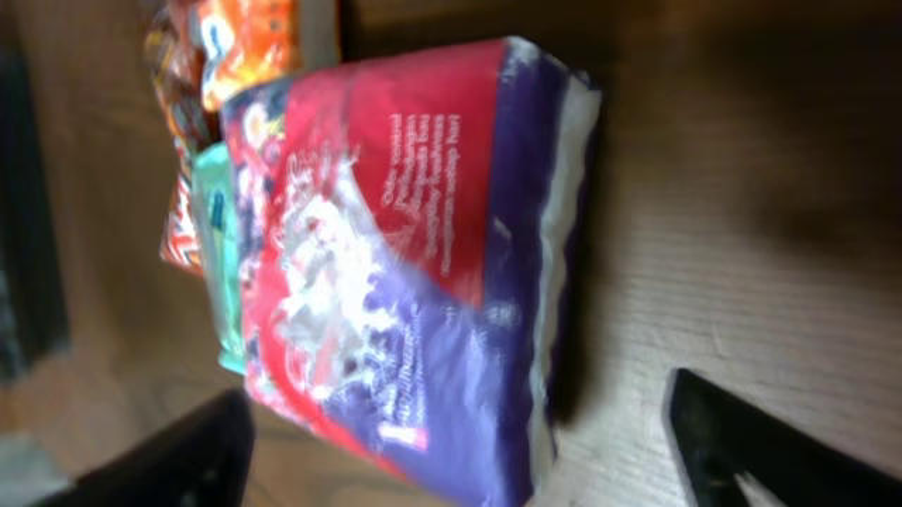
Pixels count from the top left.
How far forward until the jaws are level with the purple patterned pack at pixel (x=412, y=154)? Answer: Looks like 3.3 cm.
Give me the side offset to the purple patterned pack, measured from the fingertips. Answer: My estimate is 0.8 cm to the left.
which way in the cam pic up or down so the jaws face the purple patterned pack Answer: It has to go up to point at the purple patterned pack.
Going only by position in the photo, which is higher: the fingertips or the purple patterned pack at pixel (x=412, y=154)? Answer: The purple patterned pack at pixel (x=412, y=154) is higher in the photo.
